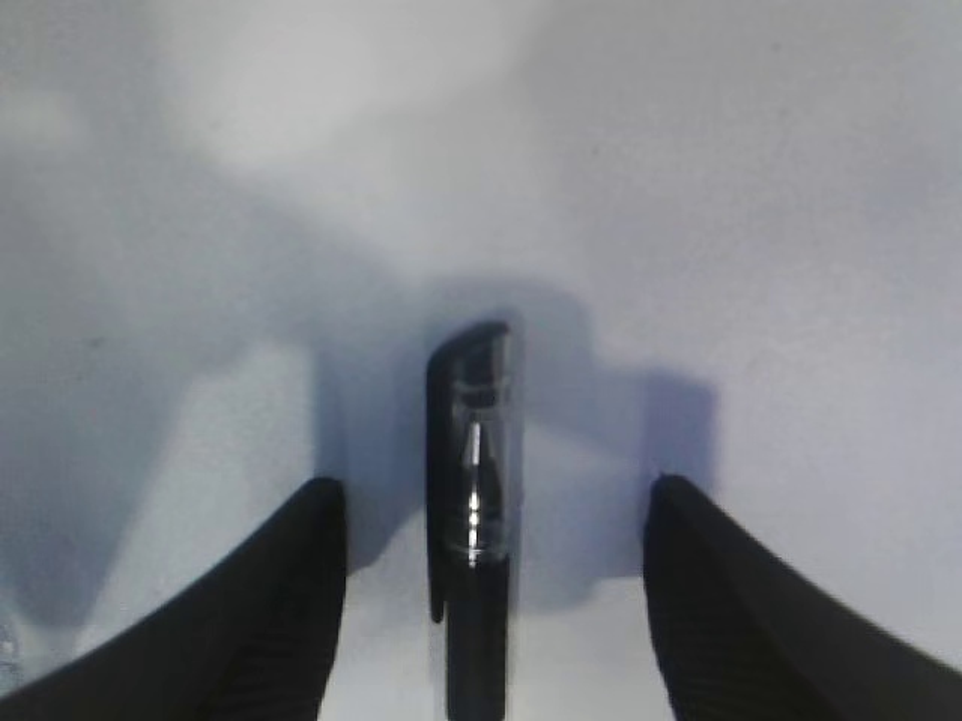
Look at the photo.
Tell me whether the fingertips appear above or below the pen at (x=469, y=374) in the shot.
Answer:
Below
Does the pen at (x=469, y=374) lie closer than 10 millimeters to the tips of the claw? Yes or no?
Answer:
No
